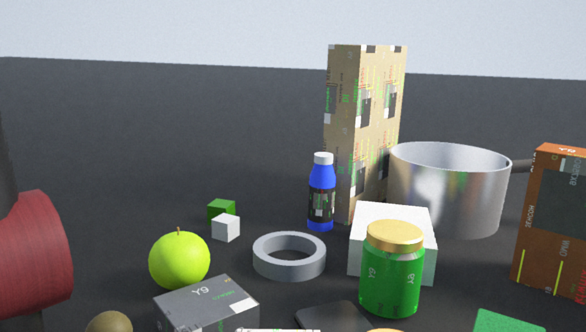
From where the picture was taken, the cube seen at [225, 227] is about 637mm away.
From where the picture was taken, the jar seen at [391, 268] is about 450mm away.
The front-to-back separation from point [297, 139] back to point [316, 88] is 1458mm.
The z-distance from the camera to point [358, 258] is 551mm.
